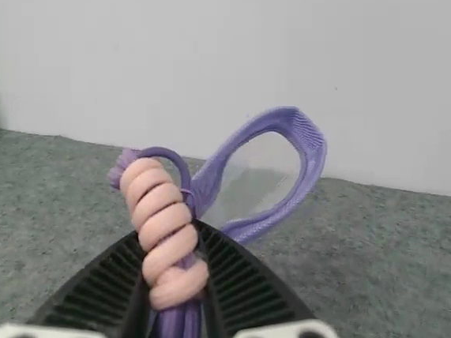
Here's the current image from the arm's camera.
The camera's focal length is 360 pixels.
### Camera-to-coil range? (Unit: cm) Roughly is fine. Just the number.
10

### The coil: how long? (Unit: cm) Roughly is fine. Just the number.
5

